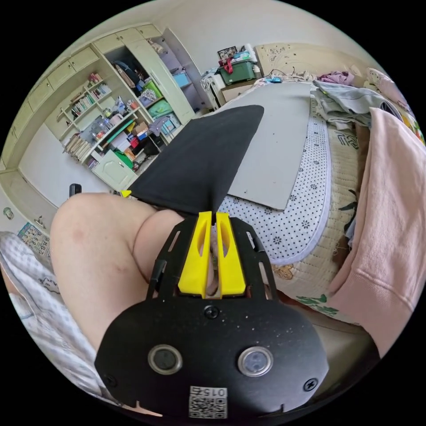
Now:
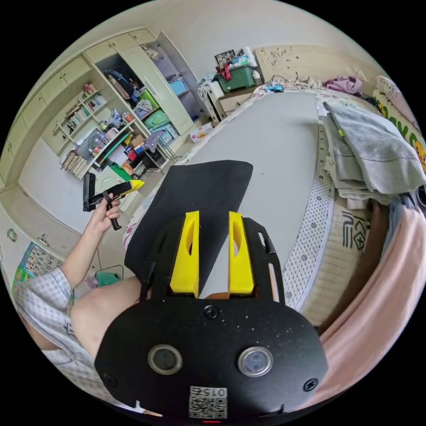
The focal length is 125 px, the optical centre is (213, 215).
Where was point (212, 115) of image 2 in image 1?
[214, 105]
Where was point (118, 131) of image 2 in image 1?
[122, 117]
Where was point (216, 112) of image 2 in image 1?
[218, 102]
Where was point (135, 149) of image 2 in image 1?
[138, 135]
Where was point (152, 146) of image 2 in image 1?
[157, 130]
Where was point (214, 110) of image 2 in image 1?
[216, 101]
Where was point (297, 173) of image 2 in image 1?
[295, 115]
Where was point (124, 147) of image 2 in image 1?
[127, 134]
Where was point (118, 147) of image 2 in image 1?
[121, 134]
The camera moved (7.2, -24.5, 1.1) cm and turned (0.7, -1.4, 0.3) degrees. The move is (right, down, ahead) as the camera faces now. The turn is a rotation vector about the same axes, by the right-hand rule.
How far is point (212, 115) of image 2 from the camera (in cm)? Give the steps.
In image 1: (214, 105)
Lens distortion: too large to triangulate
Depth by eye ≈ 189.6 cm
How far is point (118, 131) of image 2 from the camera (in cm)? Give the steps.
In image 1: (122, 117)
Lens distortion: too large to triangulate
Depth by eye ≈ 148.4 cm
